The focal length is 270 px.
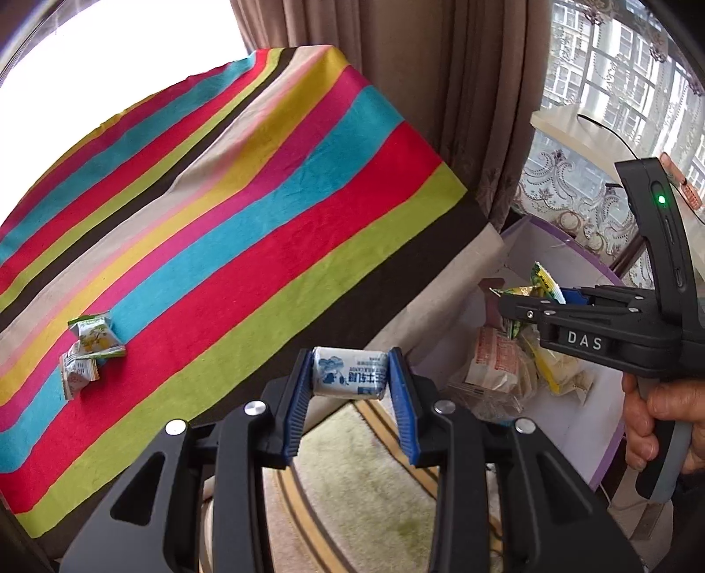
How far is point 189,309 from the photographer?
22.1cm

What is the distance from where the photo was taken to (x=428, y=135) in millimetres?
769

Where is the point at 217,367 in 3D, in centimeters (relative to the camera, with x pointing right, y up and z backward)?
(-10.6, -6.1, -19.0)

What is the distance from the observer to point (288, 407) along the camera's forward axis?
0.078 metres

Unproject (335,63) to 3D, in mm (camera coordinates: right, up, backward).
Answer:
(-22, 301, -267)

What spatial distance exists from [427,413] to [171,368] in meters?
0.212

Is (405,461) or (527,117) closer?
(405,461)

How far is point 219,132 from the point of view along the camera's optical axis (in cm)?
35.0

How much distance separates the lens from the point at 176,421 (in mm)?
63

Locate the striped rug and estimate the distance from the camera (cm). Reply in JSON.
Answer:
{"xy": [352, 485], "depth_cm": 11.8}

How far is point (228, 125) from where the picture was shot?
1.131 feet

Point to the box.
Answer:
(607, 423)

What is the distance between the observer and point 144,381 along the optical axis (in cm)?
18.0

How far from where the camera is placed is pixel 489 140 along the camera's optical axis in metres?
0.597

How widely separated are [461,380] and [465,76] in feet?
2.685

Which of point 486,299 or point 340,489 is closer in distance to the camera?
point 340,489

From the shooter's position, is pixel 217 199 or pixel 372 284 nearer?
pixel 372 284

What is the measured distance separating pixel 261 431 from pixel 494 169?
0.831 metres

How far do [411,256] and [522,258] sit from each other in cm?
26.0
